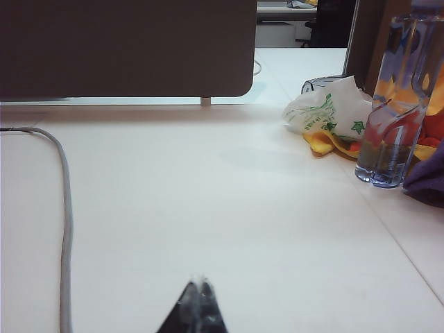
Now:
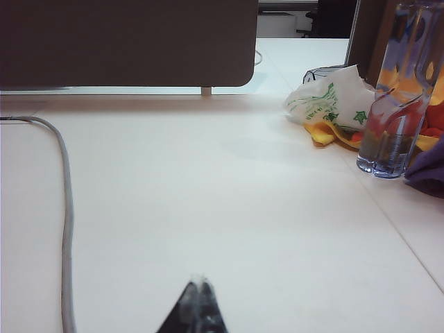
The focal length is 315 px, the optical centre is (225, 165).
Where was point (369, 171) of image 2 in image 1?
[367, 180]
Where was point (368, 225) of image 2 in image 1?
[366, 235]
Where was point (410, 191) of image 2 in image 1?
[408, 200]
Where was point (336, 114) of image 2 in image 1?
[334, 124]
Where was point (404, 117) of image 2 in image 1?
[401, 127]
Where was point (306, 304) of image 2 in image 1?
[306, 316]
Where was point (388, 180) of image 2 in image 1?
[387, 189]
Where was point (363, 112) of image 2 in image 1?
[361, 122]
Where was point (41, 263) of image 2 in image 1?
[40, 275]
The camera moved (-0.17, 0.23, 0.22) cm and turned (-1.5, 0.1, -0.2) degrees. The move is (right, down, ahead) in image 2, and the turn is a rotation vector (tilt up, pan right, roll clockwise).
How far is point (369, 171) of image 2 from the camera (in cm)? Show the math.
In image 1: (367, 180)
Lens distortion: small
Without the rotation = (367, 180) rotated by (1.5, -0.1, 0.2) degrees = (366, 172)
Shift in x = 366 − 369 = -3 px, too small to triangulate
Estimated depth ≈ 42.1 cm
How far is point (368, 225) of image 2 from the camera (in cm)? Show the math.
In image 1: (366, 235)
Lens distortion: small
Without the rotation = (366, 235) rotated by (1.5, -0.1, 0.2) degrees = (364, 227)
Shift in x = 364 − 368 = -4 px, too small to triangulate
Estimated depth ≈ 33.6 cm
